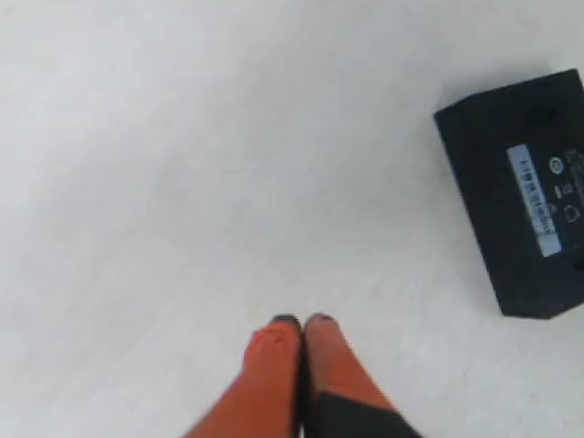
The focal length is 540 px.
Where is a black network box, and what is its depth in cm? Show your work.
Pixel: (528, 157)
Edges: (503, 87), (578, 304)
Size in pixels = √((578 - 503)² + (304 - 87)²) = 230 px
Actual size ≈ 8.0 cm
Distance from the camera = focal length · actual size / size in pixels = 540 · 8.0 / 230 = 18.8 cm
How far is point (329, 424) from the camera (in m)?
0.076
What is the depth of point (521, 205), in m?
0.184
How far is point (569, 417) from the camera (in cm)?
21.0
